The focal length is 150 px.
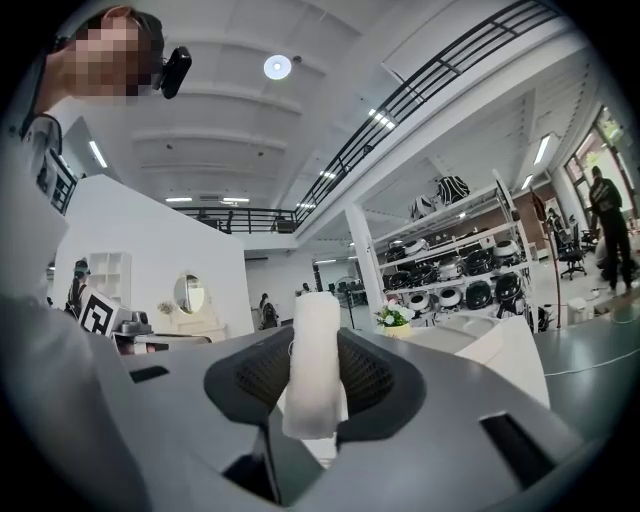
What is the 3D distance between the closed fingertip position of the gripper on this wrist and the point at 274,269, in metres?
5.26

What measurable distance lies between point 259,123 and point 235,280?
4833 mm

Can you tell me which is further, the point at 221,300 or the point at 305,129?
the point at 305,129

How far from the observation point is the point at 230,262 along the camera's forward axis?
2222mm

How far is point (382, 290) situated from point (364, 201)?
153.7 centimetres

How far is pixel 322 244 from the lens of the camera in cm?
522.3

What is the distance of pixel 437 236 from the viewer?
5042 mm

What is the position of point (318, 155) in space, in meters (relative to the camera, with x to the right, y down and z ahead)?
(-0.082, -3.950, 5.391)

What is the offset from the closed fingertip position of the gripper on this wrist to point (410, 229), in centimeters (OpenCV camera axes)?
(128.5, -41.3, 184.9)

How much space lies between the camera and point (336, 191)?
2.71 m

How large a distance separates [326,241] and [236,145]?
4611 millimetres

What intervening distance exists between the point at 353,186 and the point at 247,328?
2896 mm

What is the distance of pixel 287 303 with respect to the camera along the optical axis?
4964 mm

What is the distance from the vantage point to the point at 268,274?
16.275 ft

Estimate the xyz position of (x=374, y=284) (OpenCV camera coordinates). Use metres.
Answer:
(0.846, 0.468, 2.278)

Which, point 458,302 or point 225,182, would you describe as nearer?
point 458,302

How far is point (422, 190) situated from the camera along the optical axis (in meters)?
2.83

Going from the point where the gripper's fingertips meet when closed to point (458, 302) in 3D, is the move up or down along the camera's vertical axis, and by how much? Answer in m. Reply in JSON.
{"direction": "down", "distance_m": 0.536}

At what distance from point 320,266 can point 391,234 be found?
176.21 inches

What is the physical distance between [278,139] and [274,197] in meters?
2.46

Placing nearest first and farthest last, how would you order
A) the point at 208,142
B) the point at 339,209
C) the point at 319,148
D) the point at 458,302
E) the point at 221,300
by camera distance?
the point at 458,302 < the point at 221,300 < the point at 339,209 < the point at 208,142 < the point at 319,148

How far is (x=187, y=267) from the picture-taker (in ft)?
5.89

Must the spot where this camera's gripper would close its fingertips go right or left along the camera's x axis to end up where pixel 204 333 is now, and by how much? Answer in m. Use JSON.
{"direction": "left", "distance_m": 1.395}

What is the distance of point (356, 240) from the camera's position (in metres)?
2.52

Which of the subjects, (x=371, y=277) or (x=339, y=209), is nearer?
(x=371, y=277)

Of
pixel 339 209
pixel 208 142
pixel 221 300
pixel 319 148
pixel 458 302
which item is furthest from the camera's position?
pixel 319 148

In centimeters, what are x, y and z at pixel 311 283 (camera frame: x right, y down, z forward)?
(-34.0, 107.9, 560.0)
